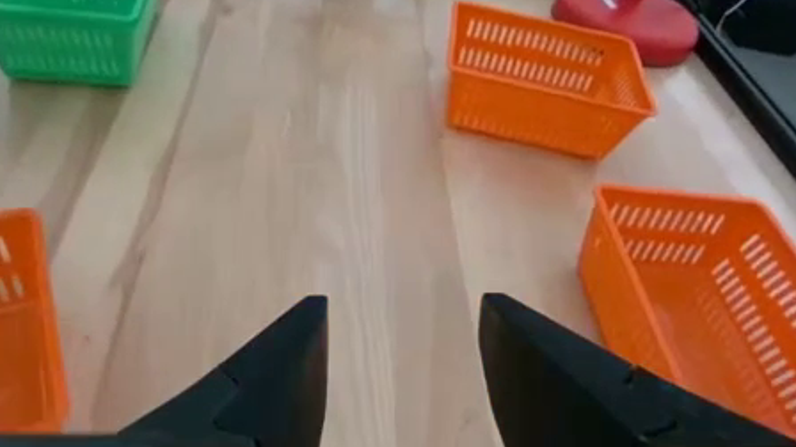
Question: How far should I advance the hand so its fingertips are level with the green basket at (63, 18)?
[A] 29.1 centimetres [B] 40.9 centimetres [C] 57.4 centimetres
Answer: A

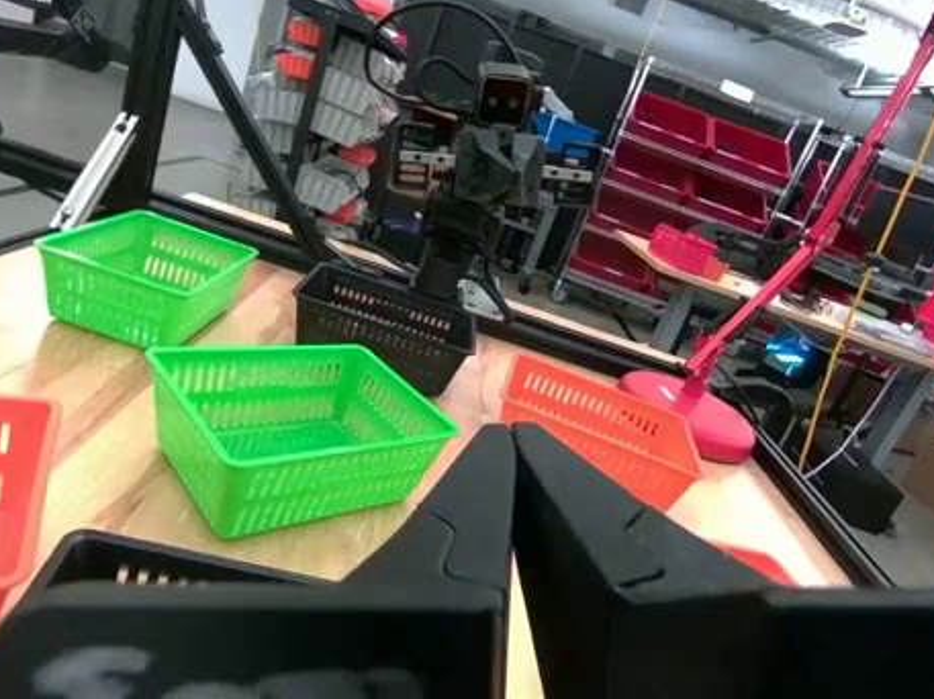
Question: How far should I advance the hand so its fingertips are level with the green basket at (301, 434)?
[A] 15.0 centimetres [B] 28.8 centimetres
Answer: B

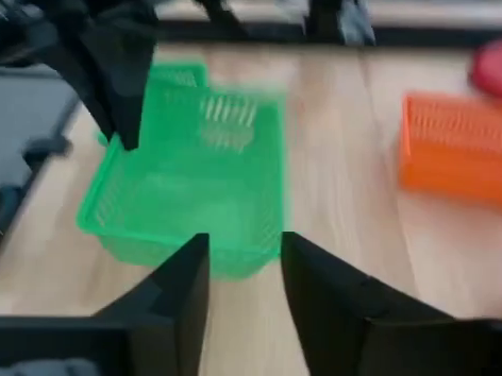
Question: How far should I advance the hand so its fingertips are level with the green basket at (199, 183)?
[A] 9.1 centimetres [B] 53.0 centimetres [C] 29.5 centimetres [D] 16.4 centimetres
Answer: D

